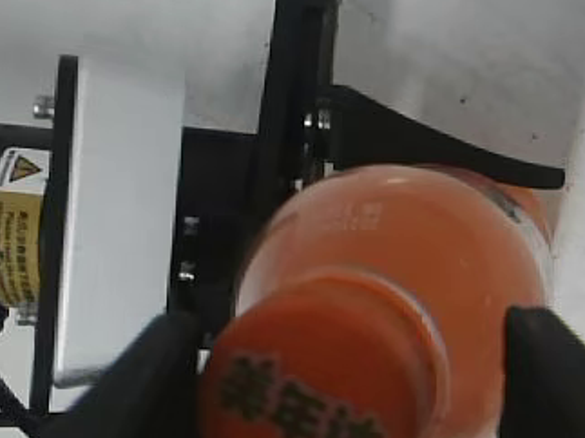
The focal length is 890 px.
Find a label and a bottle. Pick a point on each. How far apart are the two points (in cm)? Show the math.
Label: pixel (22, 171), depth ≈ 27.7 cm
Bottle: pixel (352, 379), depth ≈ 11.8 cm
Difference across the image ≈ 10.9 cm
Depth difference = 27.7 − 11.8 = 15.9 cm
Total distance = √(difference across the image² + depth difference²) = √(10.9² + 15.9²) = 19.3 cm
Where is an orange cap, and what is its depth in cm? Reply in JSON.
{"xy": [316, 391], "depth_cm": 11.7}
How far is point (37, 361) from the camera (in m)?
0.210
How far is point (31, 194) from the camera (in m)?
0.274
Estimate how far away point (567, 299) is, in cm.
34.2
